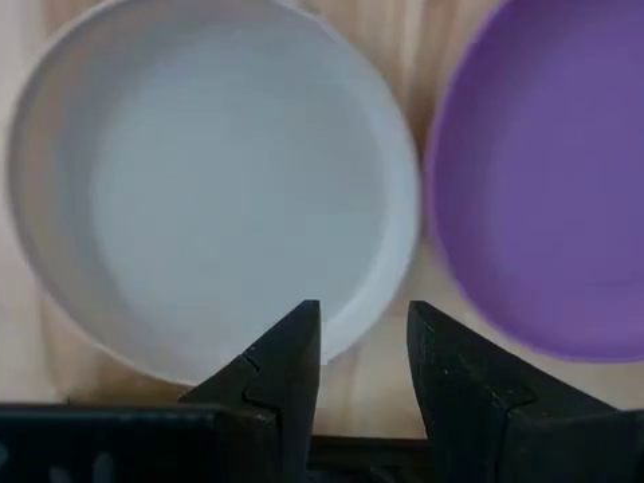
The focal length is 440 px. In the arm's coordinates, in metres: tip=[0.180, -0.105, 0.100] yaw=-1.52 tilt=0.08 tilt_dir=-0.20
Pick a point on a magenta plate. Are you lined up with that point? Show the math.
Magenta plate: pixel (591, 163)
Going straight down, the gripper lands at: (346, 220)
Error right in the picture ≈ 0.123 m
Error up in the picture ≈ 0.029 m
Picture right, in the arm's axes = (cos(yaw), sin(yaw)) = (cos(-1.52), sin(-1.52)) = (0.051, -0.999)
Picture up, in the arm's axes = (-sin(yaw), cos(yaw)) = (0.999, 0.051)
Move = error right * picture right + error up * picture up = 0.123 * (0.051, -0.999) + 0.029 * (0.999, 0.051) = (0.035, -0.121) m
Goal = tip + move = (0.180, -0.105) + (0.035, -0.121) = (0.215, -0.226) m
Length of the move = sqrt(0.035^2 + (-0.121)^2) = 0.126 m
Lined up (within 0.02 m)? 0.126 >= 0.02, so no
